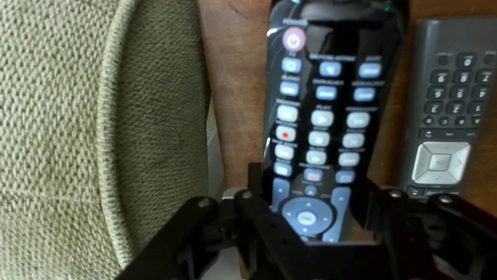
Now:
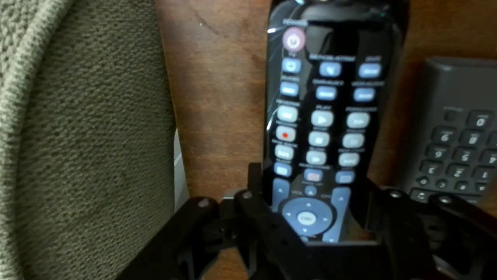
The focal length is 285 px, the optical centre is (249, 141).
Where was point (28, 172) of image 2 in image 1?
[121, 117]
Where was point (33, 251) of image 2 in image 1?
[125, 183]
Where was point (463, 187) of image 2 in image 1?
[461, 122]
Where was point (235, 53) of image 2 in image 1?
[262, 33]
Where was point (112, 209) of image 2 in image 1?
[173, 163]
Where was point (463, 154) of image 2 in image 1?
[458, 92]
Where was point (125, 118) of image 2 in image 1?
[178, 89]
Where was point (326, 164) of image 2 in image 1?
moved
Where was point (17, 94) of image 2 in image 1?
[115, 54]
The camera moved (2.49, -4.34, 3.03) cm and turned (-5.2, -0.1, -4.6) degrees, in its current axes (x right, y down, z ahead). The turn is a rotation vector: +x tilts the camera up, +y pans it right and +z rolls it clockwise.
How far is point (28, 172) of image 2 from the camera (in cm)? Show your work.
Match in image 1: (121, 117)
Lens distortion: small
Without the rotation = (121, 117) rotated by (5.2, 0.1, 4.6) degrees = (123, 80)
Shift in x = 123 - 28 = 95 px
Pixels from centre = 123 - 249 = -126 px
Depth = (focal length × move right - pixels from centre × move ahead) / shift = (285 × 2.49 - (-126) × 3.03) / 95 = (709.65 - (-381.78)) / 95 = 1091.43 / 95 = 11.5 cm
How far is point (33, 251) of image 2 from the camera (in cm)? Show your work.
Match in image 1: (125, 183)
Lens distortion: small
Without the rotation = (125, 183) rotated by (5.2, 0.1, 4.6) degrees = (125, 147)
Shift in y = 147 - 251 = -104 px
Pixels from centre = 147 - 141 = 6 px
Depth = (focal length × move down - pixels from centre × move ahead) / shift = (285 × (-4.34) - 6 × 3.03) / (-104) = (-1236.9 - 18.18) / (-104) = -1255.08 / (-104) = 12.1 cm
